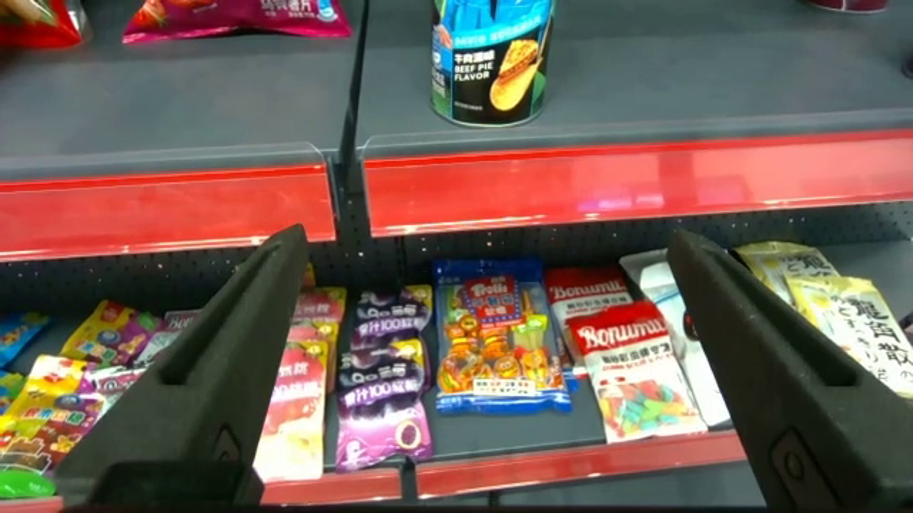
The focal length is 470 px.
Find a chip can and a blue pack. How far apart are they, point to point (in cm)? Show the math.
Chip can: pixel (490, 33), depth ~ 22.0 cm
Blue pack: pixel (500, 371), depth ~ 57.7 cm
Offset across the image ~ 24.2 cm
Depth offset = 57.7 - 22.0 = 35.7 cm
Distance = sqrt(offset across the image**2 + depth offset**2) = sqrt(24.2**2 + 35.7**2) = 43.1 cm
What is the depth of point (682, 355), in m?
0.604
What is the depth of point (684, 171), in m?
0.246
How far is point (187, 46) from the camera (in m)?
0.355
